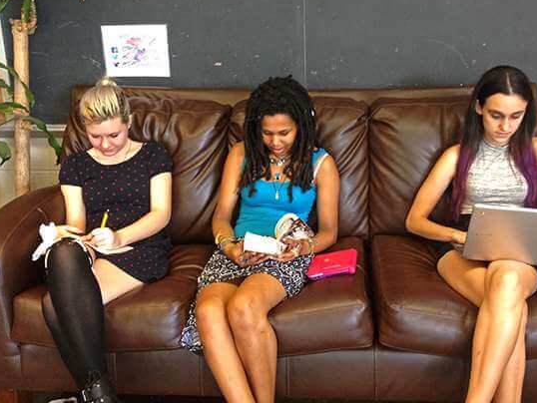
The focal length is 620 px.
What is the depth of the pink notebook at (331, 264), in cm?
194.4
